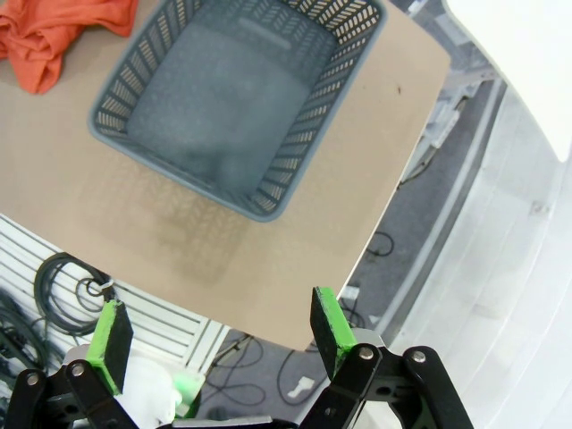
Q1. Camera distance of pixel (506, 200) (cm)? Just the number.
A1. 127.6

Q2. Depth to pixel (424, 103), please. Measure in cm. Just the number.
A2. 41.6

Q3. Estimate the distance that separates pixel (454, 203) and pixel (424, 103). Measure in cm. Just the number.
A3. 121.2

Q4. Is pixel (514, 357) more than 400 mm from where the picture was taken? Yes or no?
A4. yes

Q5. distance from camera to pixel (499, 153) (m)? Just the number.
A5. 1.393

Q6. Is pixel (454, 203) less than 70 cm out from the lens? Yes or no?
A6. no

